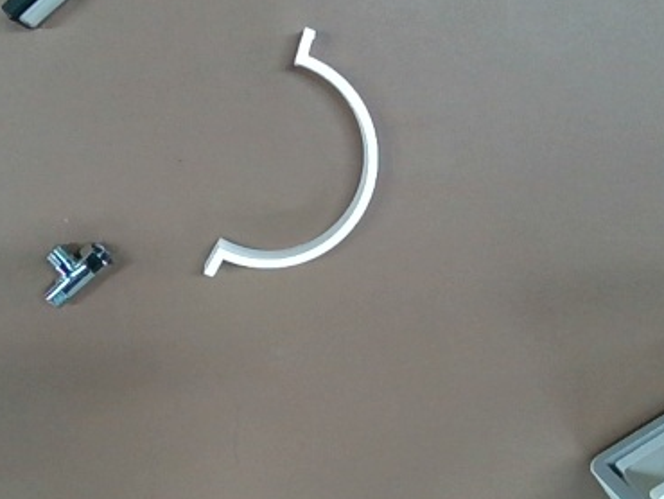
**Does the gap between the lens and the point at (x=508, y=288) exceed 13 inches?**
yes

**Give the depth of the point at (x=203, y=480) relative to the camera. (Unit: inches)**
roughly 22.6 inches

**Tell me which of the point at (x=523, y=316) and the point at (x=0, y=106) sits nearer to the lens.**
the point at (x=0, y=106)

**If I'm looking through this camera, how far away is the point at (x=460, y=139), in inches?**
roughly 21.2 inches

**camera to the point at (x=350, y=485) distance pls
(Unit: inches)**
roughly 23.2 inches

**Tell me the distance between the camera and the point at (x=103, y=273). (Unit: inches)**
roughly 20.8 inches

